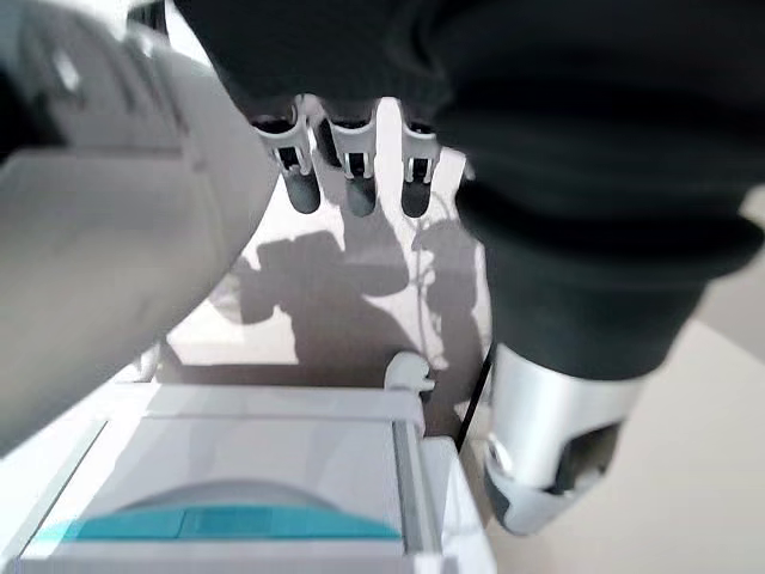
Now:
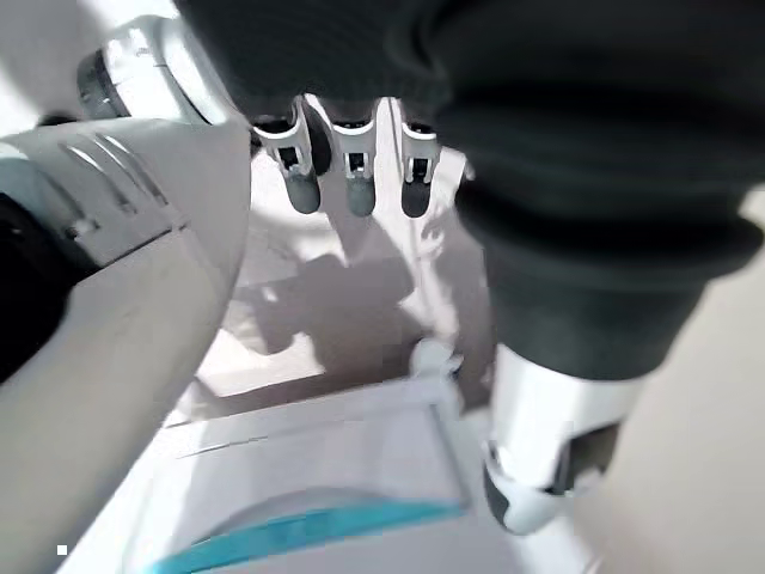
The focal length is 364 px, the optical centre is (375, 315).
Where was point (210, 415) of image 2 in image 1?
[168, 380]
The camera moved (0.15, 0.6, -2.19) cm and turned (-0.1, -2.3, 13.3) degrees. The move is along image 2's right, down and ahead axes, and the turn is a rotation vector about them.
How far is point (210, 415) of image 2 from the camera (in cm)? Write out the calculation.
Match in image 1: (168, 380)
Lens distortion: small
Corrected for the turn = (168, 380) rotated by (0.1, 2.3, -13.3) degrees = (207, 421)
Parallax in y = 421 - 415 = 6 px, too small to triangulate
Depth by eye ≈ 82.9 cm
